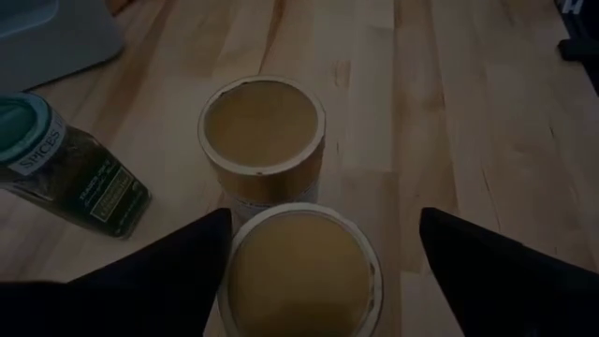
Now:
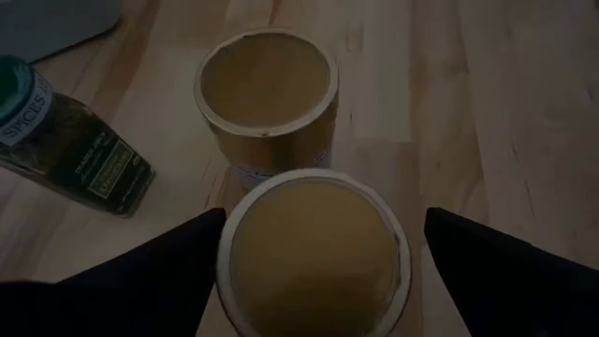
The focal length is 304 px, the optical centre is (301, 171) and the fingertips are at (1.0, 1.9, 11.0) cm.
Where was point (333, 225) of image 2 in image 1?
[317, 256]
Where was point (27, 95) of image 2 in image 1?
[45, 130]
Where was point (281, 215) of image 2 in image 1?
[273, 246]
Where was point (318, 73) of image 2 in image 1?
[307, 119]
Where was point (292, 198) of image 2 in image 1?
[283, 231]
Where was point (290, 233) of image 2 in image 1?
[281, 262]
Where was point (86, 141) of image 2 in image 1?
[92, 170]
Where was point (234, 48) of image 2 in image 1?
[233, 93]
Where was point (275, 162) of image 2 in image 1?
[268, 196]
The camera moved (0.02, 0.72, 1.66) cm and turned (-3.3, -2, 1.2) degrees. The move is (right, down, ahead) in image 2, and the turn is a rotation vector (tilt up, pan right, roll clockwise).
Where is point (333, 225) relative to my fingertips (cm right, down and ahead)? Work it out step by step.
Same point in image 1: (317, 256)
Lens distortion: small
Without the rotation = (317, 256) rotated by (3.3, 2, -1.2) degrees = (329, 237)
Shift in y = 237 − 225 = 12 px
Pixels from centre = 237 − 171 = 66 px
Depth = (focal length × move down − pixels from centre × move ahead) ÷ shift = (304 × 0.72 − 66 × 1.66) ÷ 12 = (218.88 − 109.56) ÷ 12 = 109.32 ÷ 12 = 9.1 cm
Right of the camera = (x − centre x) × depth ÷ focal length = (333 − 301) × 9.1 ÷ 304 = 1.0 cm
Down from the camera = (y − centre y) × depth ÷ focal length = (225 − 171) × 9.1 ÷ 304 = 1.6 cm
Offset = (right, down, depth) − fingertips = (1.0, 1.6, 9.1) − (1.0, 1.9, 11.0) = (0.0, -0.3, -1.9) cm
Is that point where the fingertips would close? yes
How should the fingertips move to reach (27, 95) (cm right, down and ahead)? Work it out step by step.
Same point in image 1: (45, 130)
Lens distortion: small
Without the rotation = (45, 130) rotated by (3.3, 2, -1.2) degrees = (60, 119)
Shift in x = 60 − 27 = 33 px
Pixels from centre = 60 − 301 = -241 px
Depth = (focal length × move right − pixels from centre × move ahead) ÷ shift = (304 × 0.02 − (-241) × 1.66) ÷ 33 = (6.08 − (-400.06)) ÷ 33 = 406.14 ÷ 33 = 12.3 cm
Right of the camera = (x − centre x) × depth ÷ focal length = (27 − 301) × 12.3 ÷ 304 = -11.1 cm
Down from the camera = (y − centre y) × depth ÷ focal length = (95 − 171) × 12.3 ÷ 304 = -3.1 cm
Offset = (right, down, depth) − fingertips = (-11.1, -3.1, 12.3) − (1.0, 1.9, 11.0) = (-12.1, -5.0, 1.3) cm
Is that point where the fingertips would close? no
